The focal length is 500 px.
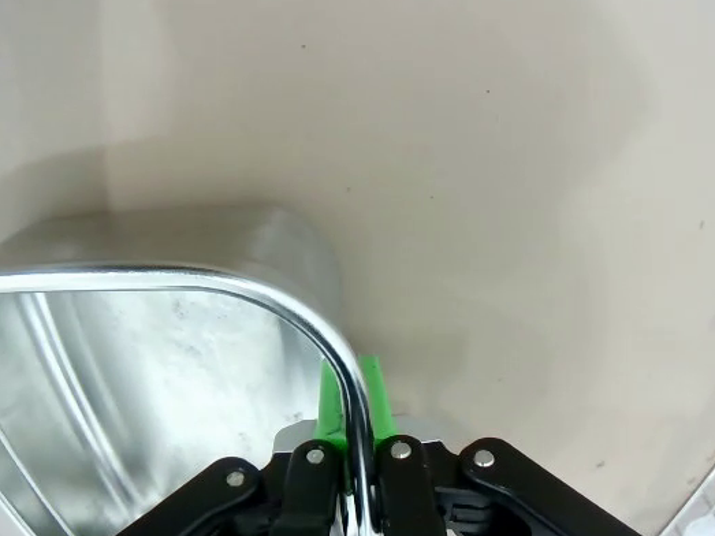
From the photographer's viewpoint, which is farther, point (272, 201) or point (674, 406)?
point (674, 406)

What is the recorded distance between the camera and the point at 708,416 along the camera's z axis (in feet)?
0.57

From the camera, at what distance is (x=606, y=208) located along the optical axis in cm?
12.6

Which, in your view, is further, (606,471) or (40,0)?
(606,471)

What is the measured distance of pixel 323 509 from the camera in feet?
0.28

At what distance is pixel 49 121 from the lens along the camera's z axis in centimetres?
11.1

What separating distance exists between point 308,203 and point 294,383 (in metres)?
0.06

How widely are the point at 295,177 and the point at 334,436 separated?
0.06 m

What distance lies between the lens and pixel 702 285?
13.9cm

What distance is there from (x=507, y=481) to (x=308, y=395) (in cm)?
7.6

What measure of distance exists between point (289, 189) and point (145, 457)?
0.408 ft

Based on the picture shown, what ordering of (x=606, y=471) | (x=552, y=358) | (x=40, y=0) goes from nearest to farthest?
(x=40, y=0) → (x=552, y=358) → (x=606, y=471)

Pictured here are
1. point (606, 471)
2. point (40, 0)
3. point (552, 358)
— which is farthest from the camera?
point (606, 471)

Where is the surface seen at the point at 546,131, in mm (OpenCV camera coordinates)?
(47, -35, 116)

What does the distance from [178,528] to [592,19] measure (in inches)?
5.72

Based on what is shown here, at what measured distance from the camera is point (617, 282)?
138 mm

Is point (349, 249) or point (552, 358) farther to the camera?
point (552, 358)

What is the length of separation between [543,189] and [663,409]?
0.12m

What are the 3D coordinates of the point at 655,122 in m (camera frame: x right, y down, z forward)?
(0.080, -0.040, 0.114)

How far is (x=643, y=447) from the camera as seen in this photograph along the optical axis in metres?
0.18

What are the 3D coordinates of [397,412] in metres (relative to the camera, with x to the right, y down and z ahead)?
(0.013, 0.048, 0.160)

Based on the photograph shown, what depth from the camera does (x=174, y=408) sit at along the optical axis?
15.9 centimetres

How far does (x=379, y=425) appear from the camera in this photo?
0.377 feet
